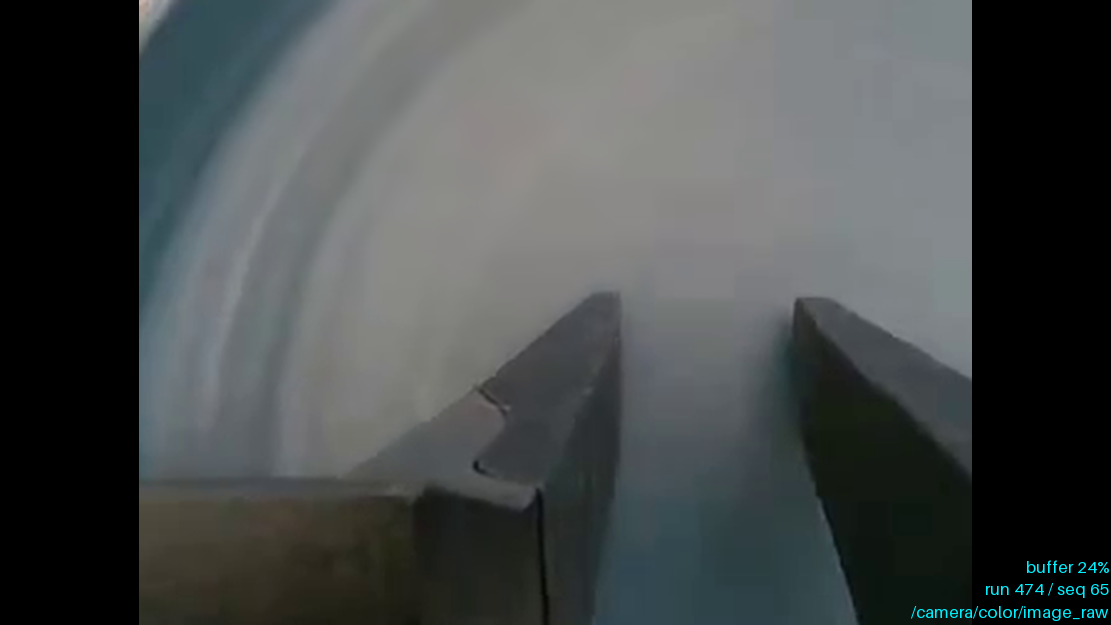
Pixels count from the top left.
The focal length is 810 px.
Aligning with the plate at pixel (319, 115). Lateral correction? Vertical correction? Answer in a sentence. The offset is 5.5cm left and 2.6cm up.
